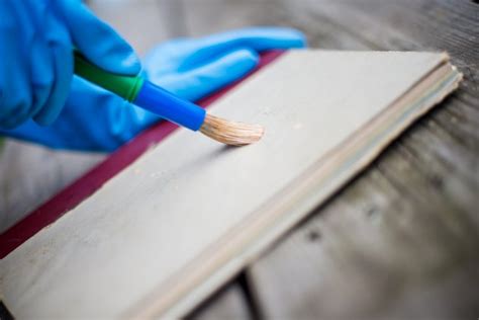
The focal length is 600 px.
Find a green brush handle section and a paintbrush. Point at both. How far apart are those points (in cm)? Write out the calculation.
Green brush handle section: pixel (108, 79), depth ~ 36.1 cm
Paintbrush: pixel (168, 104), depth ~ 37.1 cm
Difference across the image ~ 3.8 cm
Depth difference = 37.1 - 36.1 = 1.0 cm
Straight-line distance = sqrt(difference across the image**2 + depth difference**2) = sqrt(3.8**2 + 1.0**2) = 3.9 cm
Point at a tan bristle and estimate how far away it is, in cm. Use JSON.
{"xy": [230, 131], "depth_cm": 36.8}
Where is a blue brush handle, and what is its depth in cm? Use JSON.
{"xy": [170, 106], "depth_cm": 37.2}
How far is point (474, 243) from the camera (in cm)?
26.3
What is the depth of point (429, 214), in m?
0.274
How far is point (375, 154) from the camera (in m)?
0.304
